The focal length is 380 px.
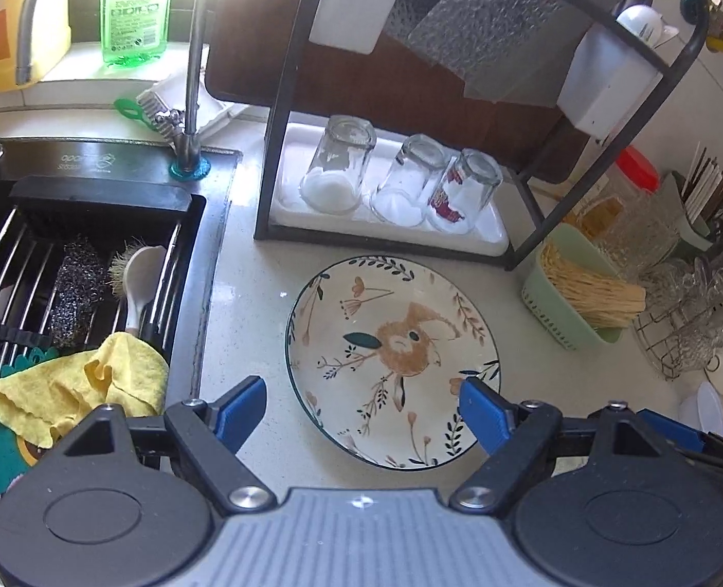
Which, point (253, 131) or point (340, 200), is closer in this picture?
point (340, 200)

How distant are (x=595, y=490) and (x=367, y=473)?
0.235 meters

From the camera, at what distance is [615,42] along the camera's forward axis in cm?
20.2

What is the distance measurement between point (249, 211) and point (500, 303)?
0.274m

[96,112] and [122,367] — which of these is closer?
[122,367]

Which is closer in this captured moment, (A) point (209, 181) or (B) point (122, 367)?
(B) point (122, 367)

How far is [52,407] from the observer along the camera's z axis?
258 mm

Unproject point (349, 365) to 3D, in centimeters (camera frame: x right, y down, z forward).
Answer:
(-1.0, 5.6, 29.9)

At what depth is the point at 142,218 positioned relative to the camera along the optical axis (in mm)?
327

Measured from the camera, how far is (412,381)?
1.011 feet

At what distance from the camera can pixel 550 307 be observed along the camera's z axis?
362mm

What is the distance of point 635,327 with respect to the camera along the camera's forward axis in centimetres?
46.2

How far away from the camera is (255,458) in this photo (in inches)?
9.65

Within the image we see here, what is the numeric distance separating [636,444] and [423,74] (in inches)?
13.21

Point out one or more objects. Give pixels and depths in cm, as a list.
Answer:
- rack [283, 125]: 23.8 cm
- plate [393, 362]: 31.2 cm

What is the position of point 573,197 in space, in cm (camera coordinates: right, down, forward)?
(20.7, -9.4, 32.8)

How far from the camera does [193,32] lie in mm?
233

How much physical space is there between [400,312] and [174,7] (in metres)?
0.493
